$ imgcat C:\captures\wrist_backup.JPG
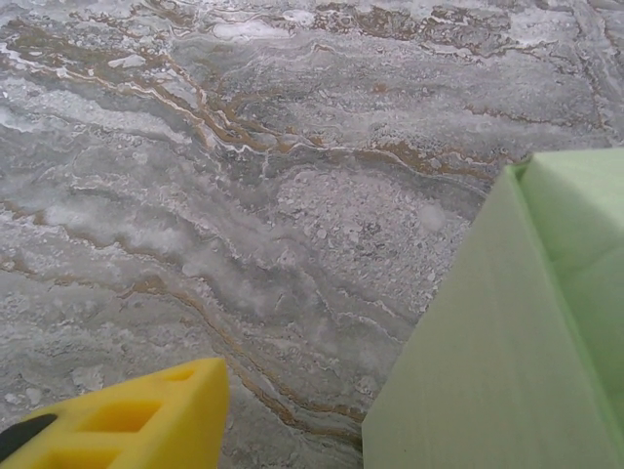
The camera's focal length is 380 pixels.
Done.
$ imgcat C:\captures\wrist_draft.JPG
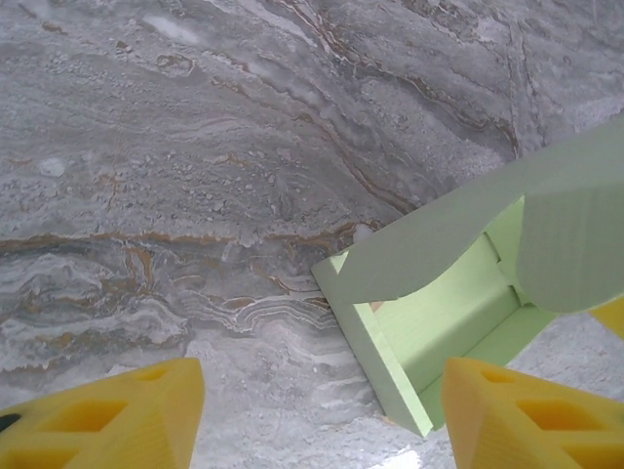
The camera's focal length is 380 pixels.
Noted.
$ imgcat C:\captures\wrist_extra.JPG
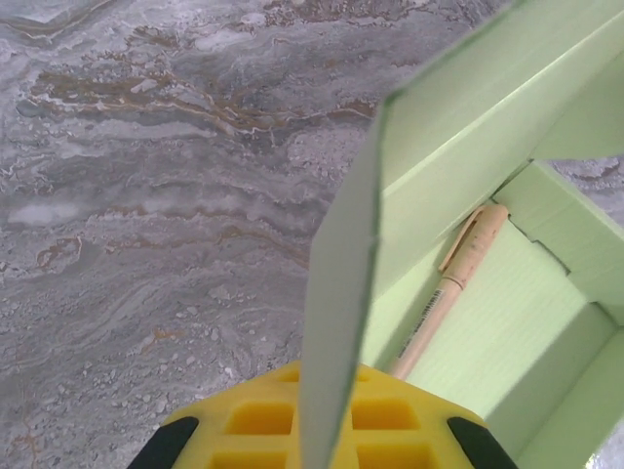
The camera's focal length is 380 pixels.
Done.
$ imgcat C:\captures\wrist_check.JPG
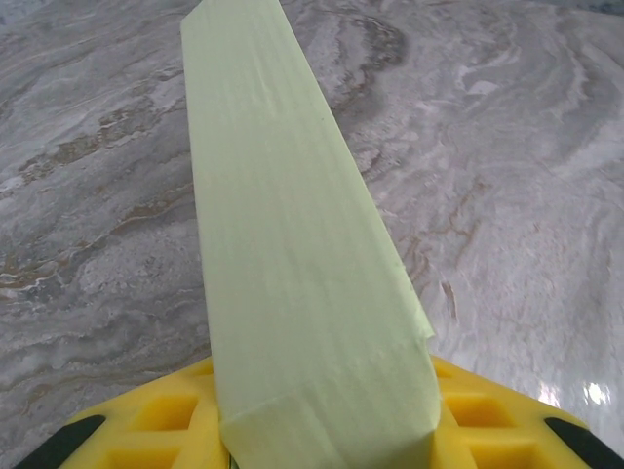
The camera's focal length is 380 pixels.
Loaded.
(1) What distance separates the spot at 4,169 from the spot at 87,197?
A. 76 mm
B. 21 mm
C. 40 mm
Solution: A. 76 mm
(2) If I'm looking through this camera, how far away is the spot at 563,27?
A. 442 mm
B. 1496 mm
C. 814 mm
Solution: A. 442 mm
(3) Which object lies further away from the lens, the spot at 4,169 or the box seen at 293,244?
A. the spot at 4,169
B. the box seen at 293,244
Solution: A. the spot at 4,169
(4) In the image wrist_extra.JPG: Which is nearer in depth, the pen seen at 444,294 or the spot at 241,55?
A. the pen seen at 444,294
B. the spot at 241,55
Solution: A. the pen seen at 444,294
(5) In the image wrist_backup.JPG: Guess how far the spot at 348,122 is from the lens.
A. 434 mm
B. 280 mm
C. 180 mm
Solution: C. 180 mm
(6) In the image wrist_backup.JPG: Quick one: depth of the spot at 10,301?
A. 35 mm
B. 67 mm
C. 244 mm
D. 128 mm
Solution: D. 128 mm
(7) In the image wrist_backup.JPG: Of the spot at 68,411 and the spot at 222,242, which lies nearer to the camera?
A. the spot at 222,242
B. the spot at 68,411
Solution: B. the spot at 68,411
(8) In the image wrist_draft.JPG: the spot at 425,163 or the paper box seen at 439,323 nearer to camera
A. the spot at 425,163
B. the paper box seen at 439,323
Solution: B. the paper box seen at 439,323
